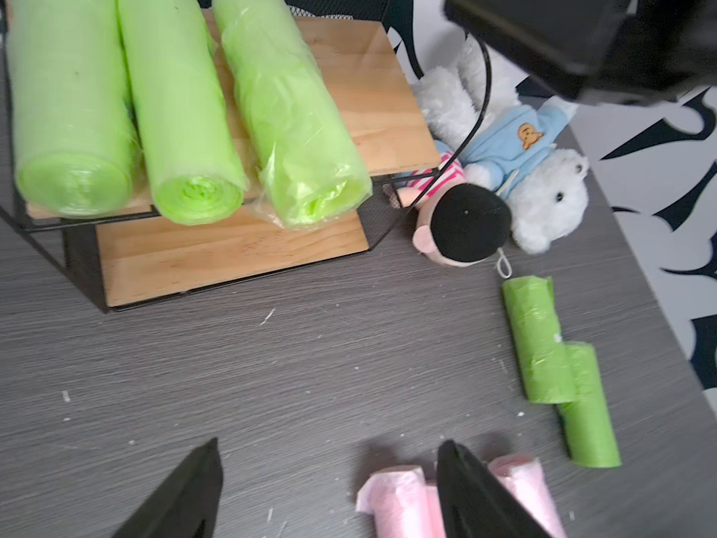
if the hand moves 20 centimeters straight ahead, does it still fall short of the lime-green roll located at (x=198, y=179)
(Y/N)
N

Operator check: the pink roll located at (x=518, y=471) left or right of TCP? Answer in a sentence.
To bring the tool in line with the pink roll located at (x=518, y=471), nudge it right.

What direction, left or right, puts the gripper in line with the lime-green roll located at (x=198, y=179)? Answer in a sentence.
From the hand's current position, the lime-green roll located at (x=198, y=179) is to the left.

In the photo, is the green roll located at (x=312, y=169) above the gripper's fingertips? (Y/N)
Y.

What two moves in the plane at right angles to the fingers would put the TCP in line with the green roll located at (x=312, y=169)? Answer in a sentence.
The in-plane displacement between the gripper axis and the green roll located at (x=312, y=169) amounts to 0.6 centimeters to the left and 5.7 centimeters up.

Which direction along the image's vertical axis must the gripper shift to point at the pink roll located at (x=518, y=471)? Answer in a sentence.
In the wrist camera frame, the gripper points at the pink roll located at (x=518, y=471) by going down.

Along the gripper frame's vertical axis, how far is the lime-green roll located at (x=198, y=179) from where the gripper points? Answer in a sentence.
Viewed through the wrist-mounted camera, the lime-green roll located at (x=198, y=179) is displaced vertically from the gripper's boresight by 5.6 centimeters up.

